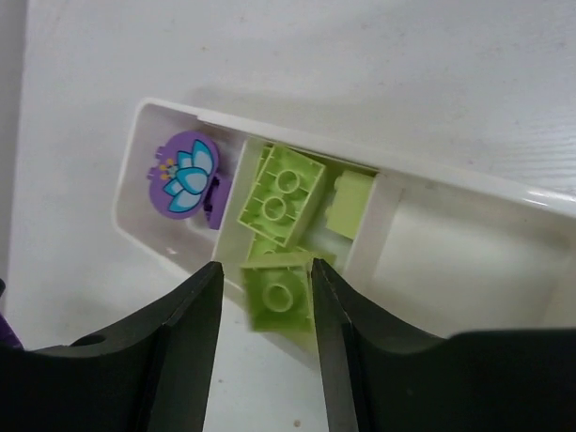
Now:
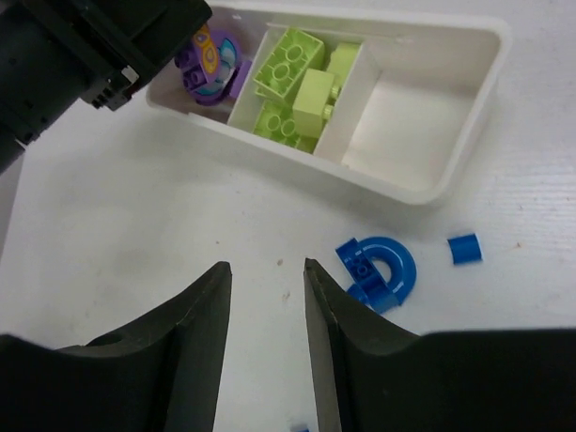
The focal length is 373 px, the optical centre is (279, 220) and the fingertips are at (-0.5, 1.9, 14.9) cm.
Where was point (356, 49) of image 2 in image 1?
[369, 181]
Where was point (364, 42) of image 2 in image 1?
[378, 175]
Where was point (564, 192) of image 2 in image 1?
out of view
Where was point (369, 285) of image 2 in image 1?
out of view
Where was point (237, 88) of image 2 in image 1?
[218, 212]
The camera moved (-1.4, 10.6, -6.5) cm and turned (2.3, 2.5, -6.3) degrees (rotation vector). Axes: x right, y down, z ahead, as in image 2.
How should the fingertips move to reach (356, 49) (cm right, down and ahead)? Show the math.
Match in image 1: (369, 181)
Lens distortion: small
With the camera's turn undone = (369, 181) rotated by (-2.3, -2.5, 6.3) degrees = (355, 205)
Parallax in y = 205 - 49 = 156 px
Pixels from centre = 205 - 220 = -15 px
Depth = (focal length * move down - pixels from centre * move ahead) / parallax = (373 * 10.6 - (-15) * (-6.5)) / 156 = (3953.8 - 97.5) / 156 = 3856.3 / 156 = 24.7 cm
Right of the camera ~ 5.1 cm
Down from the camera ~ -11.5 cm
From the fingertips = (right, down, depth) - fingertips = (5.1, -11.5, 24.7) - (-0.5, 1.9, 14.9) = (5.6, -13.4, 9.8) cm
Would closing now pinch that exact spot? no
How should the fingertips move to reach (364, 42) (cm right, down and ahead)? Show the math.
Match in image 1: (378, 175)
Lens distortion: small
With the camera's turn undone = (378, 175) rotated by (-2.3, -2.5, 6.3) degrees = (364, 201)
Parallax in y = 201 - 42 = 159 px
Pixels from centre = 201 - 220 = -19 px
Depth = (focal length * move down - pixels from centre * move ahead) / parallax = (373 * 10.6 - (-19) * (-6.5)) / 159 = (3953.8 - 123.5) / 159 = 3830.3 / 159 = 24.1 cm
Right of the camera = (x - centre x) * depth / focal length = (364 - 279) * 24.1 / 373 = 5.5 cm
Down from the camera = (y - centre y) * depth / focal length = (42 - 220) * 24.1 / 373 = -11.5 cm
From the fingertips = (right, down, depth) - fingertips = (5.5, -11.5, 24.1) - (-0.5, 1.9, 14.9) = (6.0, -13.4, 9.2) cm
Would closing now pinch that exact spot? no
